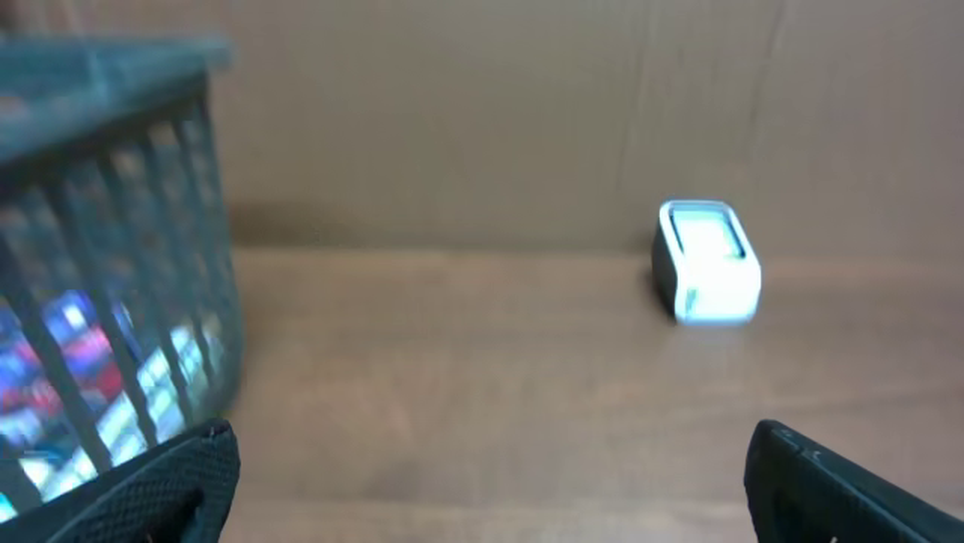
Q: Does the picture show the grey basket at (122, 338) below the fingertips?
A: no
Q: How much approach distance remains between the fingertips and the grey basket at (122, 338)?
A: approximately 15.6cm
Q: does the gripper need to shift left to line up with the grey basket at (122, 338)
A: yes
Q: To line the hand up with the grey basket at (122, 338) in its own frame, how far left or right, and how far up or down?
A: left by 20.1cm, down by 8.0cm
